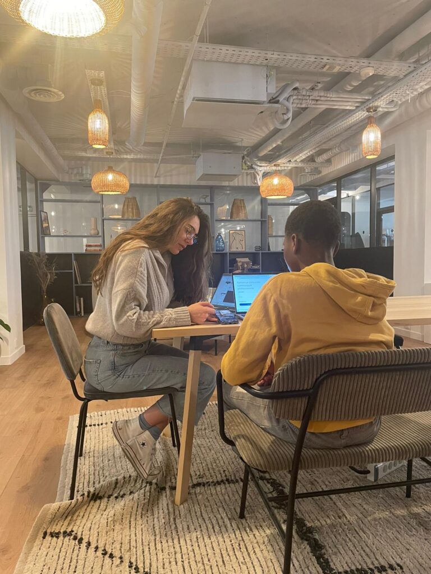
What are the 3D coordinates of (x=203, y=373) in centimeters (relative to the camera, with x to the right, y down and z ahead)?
(-5, 36, 166)

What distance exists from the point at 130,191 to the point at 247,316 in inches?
287

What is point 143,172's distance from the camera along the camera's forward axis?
7.75m

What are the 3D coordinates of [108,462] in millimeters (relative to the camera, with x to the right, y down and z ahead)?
(-514, 845, 1914)

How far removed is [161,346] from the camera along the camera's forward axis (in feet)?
6.20

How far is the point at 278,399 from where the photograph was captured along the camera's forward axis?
1001 mm

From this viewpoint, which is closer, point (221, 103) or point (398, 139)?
point (221, 103)

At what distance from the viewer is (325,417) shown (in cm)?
103

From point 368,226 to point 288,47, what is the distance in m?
3.82

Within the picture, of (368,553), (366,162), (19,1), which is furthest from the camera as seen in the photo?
(366,162)

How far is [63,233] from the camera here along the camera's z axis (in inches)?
304

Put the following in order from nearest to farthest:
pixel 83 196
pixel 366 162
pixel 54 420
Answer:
1. pixel 54 420
2. pixel 366 162
3. pixel 83 196

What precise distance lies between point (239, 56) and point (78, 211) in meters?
5.22

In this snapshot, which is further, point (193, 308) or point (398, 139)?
point (398, 139)

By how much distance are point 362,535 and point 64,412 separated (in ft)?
6.39

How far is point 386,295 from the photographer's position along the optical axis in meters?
1.08

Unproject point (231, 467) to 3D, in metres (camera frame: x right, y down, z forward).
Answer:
(0.07, 0.84, 1.85)

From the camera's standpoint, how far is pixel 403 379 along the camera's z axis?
1010mm

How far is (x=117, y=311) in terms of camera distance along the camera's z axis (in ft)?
5.03

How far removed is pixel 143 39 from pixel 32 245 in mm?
4973

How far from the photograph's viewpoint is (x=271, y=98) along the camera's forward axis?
4141mm

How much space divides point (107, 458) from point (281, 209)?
746cm
